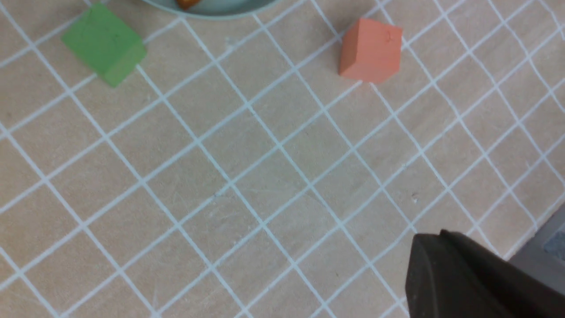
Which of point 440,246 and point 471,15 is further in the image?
point 471,15

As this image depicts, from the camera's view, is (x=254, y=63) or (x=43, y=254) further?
(x=254, y=63)

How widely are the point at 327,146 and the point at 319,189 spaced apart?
36 millimetres

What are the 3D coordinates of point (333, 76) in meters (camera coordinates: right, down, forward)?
(0.040, -0.073, 0.334)

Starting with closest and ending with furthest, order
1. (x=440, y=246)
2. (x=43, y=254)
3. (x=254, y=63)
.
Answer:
(x=440, y=246) < (x=43, y=254) < (x=254, y=63)

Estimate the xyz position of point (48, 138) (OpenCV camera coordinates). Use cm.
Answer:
(-16.5, -1.7, 27.9)

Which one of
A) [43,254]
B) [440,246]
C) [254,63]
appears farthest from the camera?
[254,63]

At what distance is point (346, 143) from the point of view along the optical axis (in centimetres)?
32.9

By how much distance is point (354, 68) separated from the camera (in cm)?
31.4

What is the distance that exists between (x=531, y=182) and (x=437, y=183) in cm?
9.7

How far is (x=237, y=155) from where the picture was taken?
30.8 centimetres

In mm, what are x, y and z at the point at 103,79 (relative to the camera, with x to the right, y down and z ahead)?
(-122, -57, 269)

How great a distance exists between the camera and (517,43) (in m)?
0.38

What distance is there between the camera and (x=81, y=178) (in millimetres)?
281

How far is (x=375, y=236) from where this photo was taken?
0.33 m

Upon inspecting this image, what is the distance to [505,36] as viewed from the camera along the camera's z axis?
1.248 ft

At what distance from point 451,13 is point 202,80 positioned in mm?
237

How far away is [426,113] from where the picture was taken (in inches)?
13.80

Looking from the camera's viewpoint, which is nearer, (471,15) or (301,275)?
(301,275)

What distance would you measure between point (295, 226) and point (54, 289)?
6.76 inches

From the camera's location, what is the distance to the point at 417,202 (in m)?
0.34

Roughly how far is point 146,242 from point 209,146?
0.271 ft

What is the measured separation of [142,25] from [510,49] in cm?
33.0
